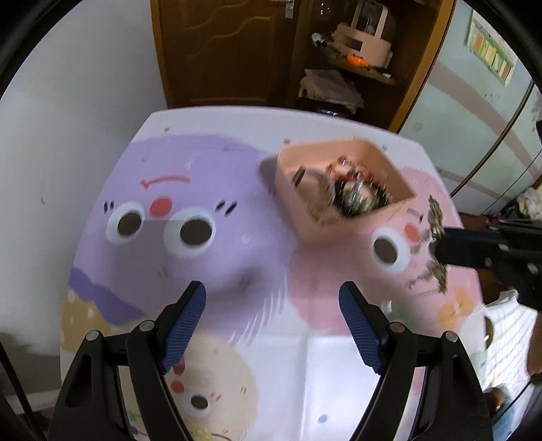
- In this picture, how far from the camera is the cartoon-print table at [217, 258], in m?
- 0.221m.
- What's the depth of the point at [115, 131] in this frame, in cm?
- 72.7cm.
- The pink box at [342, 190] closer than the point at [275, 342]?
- No.
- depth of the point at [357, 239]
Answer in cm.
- 24.9cm.
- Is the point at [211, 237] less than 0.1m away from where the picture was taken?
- No.
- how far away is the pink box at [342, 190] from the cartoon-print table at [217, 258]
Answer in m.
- 0.185m.
